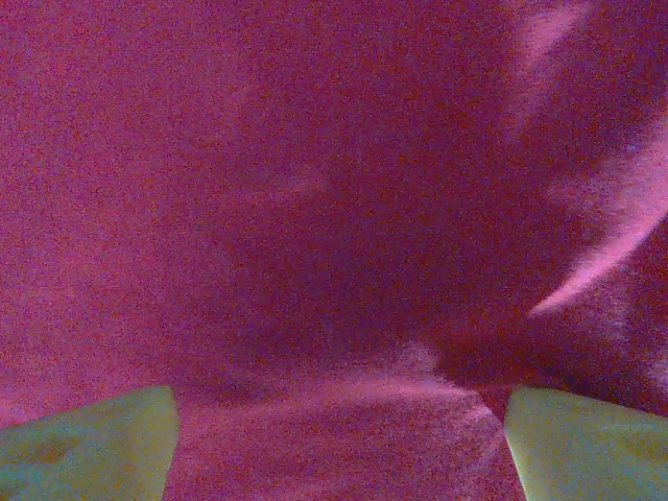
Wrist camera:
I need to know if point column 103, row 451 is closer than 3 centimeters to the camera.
nope

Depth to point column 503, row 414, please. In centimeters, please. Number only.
9.5

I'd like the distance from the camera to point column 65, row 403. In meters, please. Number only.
0.113

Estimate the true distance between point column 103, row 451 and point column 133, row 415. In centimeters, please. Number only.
1.0

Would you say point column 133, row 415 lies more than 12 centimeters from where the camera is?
nope

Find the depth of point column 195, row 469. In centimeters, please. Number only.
11.8

